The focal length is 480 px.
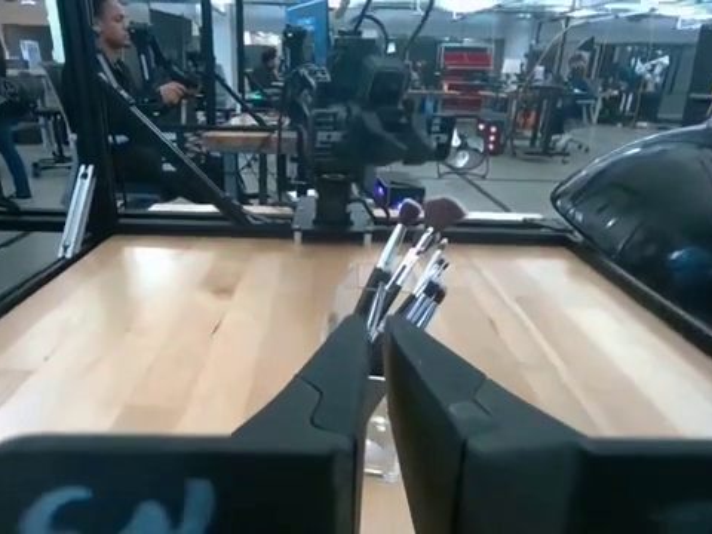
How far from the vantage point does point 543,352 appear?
475mm

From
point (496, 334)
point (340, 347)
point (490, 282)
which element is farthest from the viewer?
point (490, 282)

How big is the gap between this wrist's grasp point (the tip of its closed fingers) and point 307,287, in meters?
0.465

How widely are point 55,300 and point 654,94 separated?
4.776 metres

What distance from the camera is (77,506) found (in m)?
0.034

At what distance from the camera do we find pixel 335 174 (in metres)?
0.704

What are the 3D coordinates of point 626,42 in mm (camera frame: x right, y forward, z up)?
(2195, 4017, 1829)

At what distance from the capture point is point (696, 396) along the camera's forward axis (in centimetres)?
42.5

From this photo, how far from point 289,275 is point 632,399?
1.240 ft

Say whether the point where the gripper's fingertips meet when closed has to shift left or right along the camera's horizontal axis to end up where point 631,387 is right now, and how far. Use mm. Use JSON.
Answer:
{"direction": "right", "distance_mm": 236}

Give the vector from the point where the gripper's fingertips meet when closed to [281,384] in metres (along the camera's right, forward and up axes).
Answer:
(-0.066, 0.287, -0.080)

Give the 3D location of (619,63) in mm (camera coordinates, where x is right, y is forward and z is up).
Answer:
(2160, 4064, 1680)

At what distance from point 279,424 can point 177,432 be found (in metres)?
0.317

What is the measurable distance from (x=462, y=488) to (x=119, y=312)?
0.508m

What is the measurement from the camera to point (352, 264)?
25.09 inches

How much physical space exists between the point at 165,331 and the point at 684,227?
420 millimetres

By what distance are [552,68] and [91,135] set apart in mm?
4226

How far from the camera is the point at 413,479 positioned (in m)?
0.083

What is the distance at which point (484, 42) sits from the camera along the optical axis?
4.014m

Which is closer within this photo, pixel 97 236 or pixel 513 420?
pixel 513 420

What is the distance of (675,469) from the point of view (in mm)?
35

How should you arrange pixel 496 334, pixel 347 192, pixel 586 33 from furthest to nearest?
pixel 586 33 → pixel 347 192 → pixel 496 334

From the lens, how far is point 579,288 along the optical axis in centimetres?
61.0

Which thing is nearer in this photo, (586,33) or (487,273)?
(487,273)

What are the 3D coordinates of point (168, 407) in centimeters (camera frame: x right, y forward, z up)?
(-14.5, 36.1, -10.8)

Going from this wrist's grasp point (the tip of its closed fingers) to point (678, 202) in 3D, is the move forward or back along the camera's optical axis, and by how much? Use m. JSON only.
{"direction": "forward", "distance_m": 0.151}

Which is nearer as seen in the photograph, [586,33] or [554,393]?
[554,393]
